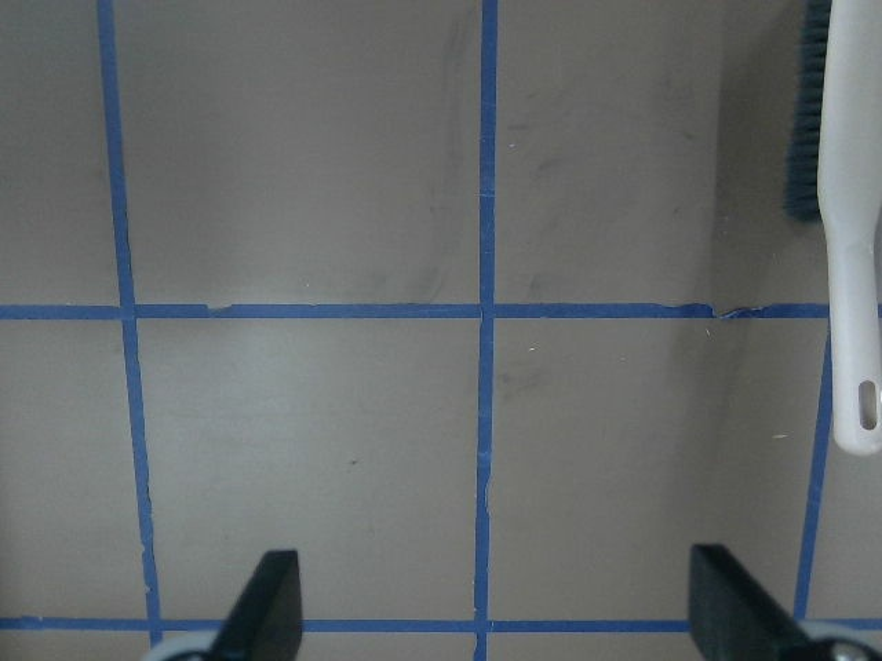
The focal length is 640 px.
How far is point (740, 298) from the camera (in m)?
0.431
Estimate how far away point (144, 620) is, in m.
0.480
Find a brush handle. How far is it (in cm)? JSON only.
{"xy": [849, 255], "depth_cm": 36.7}
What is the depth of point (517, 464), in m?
0.455
